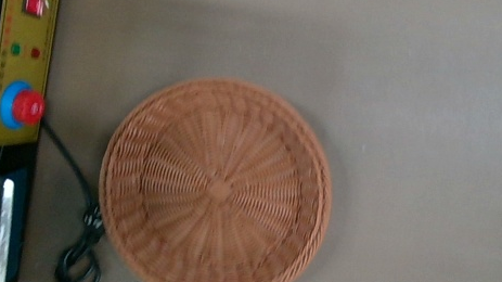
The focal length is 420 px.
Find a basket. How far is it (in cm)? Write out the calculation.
Pixel: (215, 192)
Edges: (98, 193), (332, 193)
Size in the image = 332 − 98 = 234 px
Real size ≈ 29.6 cm
Distance = focal length × real size / size in the image = 420 × 29.6 / 234 = 53.1 cm
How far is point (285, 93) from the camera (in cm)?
57.0
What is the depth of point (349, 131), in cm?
57.5
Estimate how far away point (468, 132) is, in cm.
57.4
